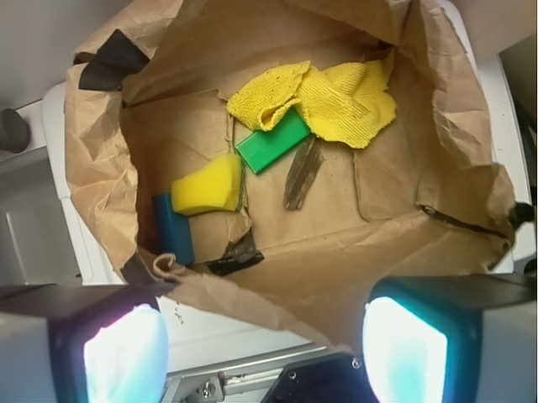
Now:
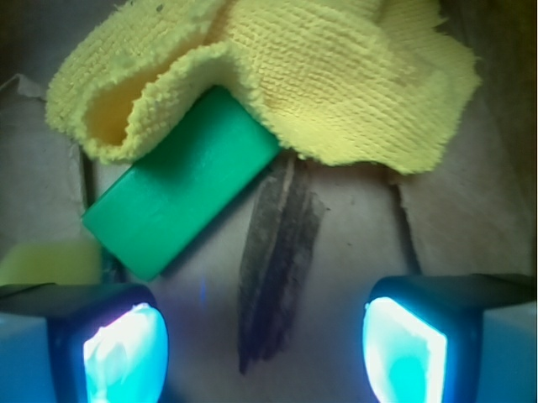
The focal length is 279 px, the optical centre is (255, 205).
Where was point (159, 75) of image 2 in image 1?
[280, 107]
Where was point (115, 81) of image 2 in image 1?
[270, 108]
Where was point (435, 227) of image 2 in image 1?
[367, 173]
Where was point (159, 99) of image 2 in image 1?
[279, 114]
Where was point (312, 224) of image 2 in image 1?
[317, 163]
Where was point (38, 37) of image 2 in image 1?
[216, 67]
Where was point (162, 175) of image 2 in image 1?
[267, 135]
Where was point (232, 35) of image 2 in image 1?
[301, 91]
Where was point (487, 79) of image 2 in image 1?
[405, 114]
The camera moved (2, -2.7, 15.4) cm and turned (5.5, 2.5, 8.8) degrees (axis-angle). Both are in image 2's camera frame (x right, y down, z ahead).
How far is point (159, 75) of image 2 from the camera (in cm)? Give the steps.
Match in image 1: (280, 107)
Lens distortion: small
With the camera's turn undone = (280, 107) rotated by (-5.5, -2.5, -8.8) degrees = (254, 135)
Disparity in x = 254 - 159 = 95 px
Pixels from centre = 254 - 255 = -1 px
Depth = (focal length * move right - pixels from centre * move ahead) / disparity = (279 * 2 - (-1) * 15.4) / 95 = (558 - (-15.4)) / 95 = 573.4 / 95 = 6.0 cm
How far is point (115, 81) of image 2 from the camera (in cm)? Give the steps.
Match in image 1: (270, 108)
Lens distortion: too large to triangulate
Depth by eye ~ 5.4 cm
